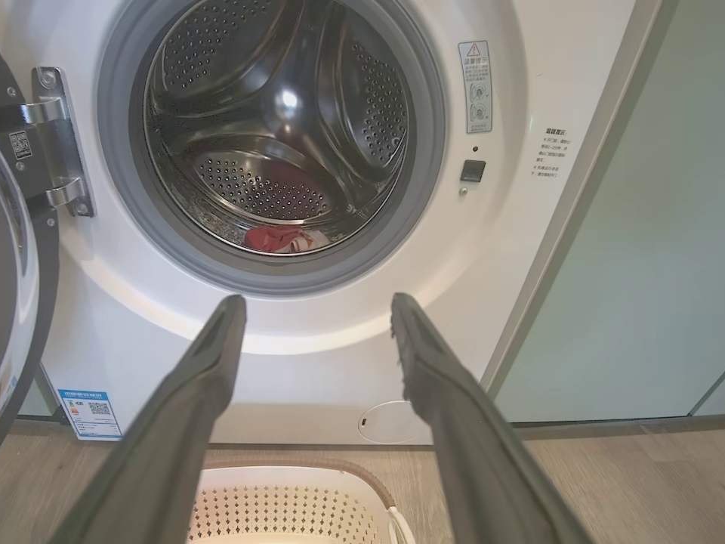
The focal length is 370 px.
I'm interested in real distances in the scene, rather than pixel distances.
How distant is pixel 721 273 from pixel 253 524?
27.48 inches

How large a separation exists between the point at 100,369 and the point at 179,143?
12.74 inches

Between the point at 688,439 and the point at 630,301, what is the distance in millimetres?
491

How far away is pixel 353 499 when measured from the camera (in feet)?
1.499

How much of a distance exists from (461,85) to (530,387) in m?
0.451

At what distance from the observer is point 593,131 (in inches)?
14.76

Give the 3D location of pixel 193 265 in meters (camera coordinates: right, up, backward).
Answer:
(-0.193, 0.007, -0.411)

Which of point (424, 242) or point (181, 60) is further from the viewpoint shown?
point (424, 242)

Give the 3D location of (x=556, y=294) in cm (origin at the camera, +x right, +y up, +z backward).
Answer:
(24.0, -2.8, -48.3)

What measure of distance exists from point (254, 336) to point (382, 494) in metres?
0.238

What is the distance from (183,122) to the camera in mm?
348

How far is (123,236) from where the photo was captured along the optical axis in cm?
38.0

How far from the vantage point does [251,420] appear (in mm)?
549

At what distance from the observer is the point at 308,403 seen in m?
0.541

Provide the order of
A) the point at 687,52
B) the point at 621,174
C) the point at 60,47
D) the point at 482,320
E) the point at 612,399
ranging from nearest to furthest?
the point at 60,47 → the point at 687,52 → the point at 621,174 → the point at 482,320 → the point at 612,399

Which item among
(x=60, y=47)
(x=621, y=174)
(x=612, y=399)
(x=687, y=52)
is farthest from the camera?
(x=612, y=399)

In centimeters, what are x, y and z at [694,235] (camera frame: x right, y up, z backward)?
(39.7, 4.4, -46.4)

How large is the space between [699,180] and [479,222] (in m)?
0.246

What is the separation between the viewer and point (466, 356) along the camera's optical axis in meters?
0.518

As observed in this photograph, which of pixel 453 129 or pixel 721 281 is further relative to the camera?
pixel 721 281

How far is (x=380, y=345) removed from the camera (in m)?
0.489

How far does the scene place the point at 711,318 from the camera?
56.0cm

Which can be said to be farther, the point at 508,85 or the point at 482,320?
the point at 482,320
